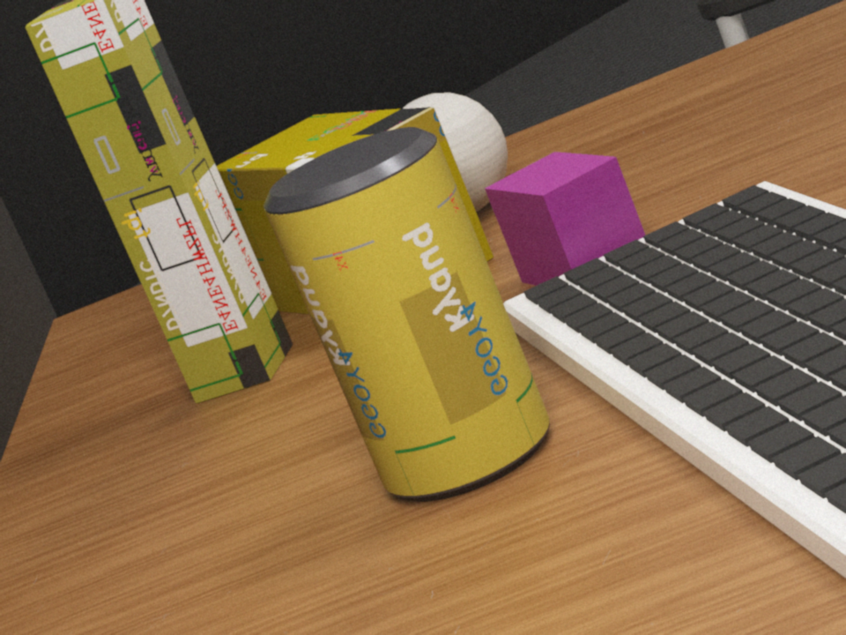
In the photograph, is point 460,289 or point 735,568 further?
point 460,289

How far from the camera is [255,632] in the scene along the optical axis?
70.5 centimetres

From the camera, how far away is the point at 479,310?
0.736 meters

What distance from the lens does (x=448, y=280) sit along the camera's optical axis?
727 millimetres

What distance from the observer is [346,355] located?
2.421 feet

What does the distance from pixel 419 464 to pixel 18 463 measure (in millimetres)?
322

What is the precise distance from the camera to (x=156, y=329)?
1139mm

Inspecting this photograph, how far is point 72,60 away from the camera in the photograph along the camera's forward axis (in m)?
0.926

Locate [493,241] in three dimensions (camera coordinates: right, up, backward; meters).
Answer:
(0.035, 0.038, -1.042)

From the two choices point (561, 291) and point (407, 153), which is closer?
point (407, 153)

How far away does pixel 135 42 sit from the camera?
933 millimetres

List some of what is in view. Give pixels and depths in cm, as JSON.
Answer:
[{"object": "box", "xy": [163, 192], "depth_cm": 94.2}]

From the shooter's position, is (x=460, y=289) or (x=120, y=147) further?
(x=120, y=147)

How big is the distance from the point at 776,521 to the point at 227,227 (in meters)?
0.414

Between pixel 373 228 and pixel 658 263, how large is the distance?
0.580ft

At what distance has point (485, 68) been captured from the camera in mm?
5049

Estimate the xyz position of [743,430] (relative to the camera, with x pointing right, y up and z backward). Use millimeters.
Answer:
(101, -36, -660)

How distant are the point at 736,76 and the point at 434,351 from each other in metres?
0.491
